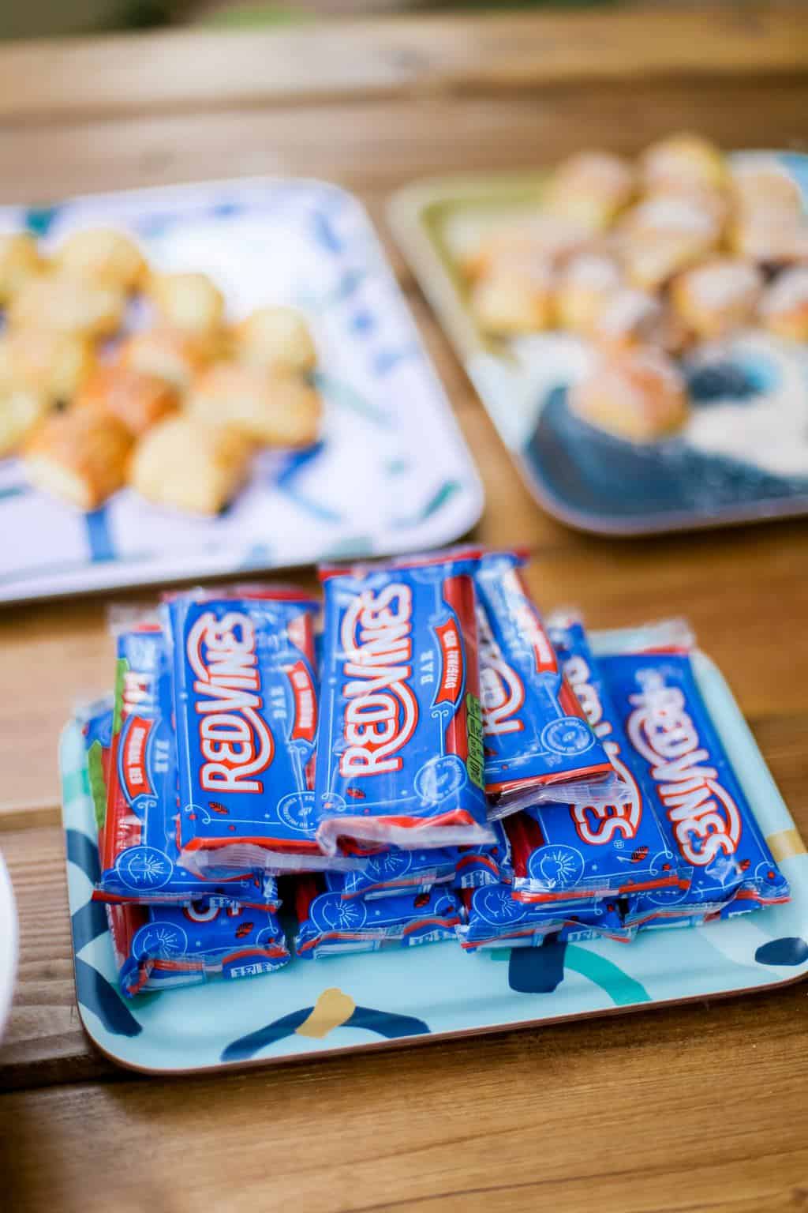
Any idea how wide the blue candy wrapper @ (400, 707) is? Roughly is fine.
76 millimeters
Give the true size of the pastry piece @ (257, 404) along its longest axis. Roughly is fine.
88 millimeters
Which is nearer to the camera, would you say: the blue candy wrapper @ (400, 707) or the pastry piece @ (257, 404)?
The blue candy wrapper
